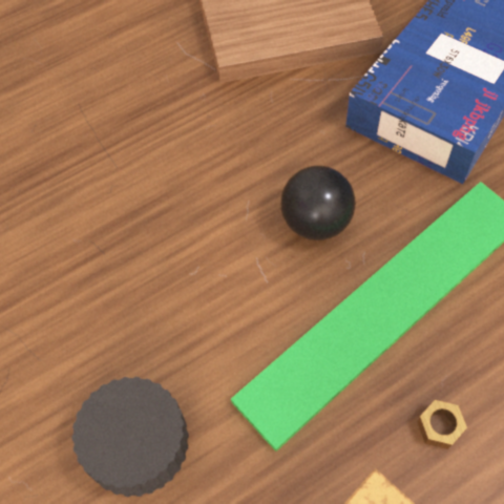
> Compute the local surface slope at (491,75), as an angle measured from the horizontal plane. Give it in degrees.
10°.
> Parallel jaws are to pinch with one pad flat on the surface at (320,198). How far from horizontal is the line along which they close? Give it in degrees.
65°.
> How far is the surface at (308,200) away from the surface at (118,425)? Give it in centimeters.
14.3 centimeters.
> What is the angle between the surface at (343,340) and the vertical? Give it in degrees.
90°.
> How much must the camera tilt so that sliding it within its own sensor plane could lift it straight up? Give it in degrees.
63°.
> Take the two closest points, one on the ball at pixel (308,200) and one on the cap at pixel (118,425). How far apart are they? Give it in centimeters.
10.6 centimeters.
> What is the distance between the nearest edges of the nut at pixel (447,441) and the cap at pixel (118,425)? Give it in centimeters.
11.1 centimeters.
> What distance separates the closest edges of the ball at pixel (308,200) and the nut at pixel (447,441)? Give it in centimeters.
9.8 centimeters.
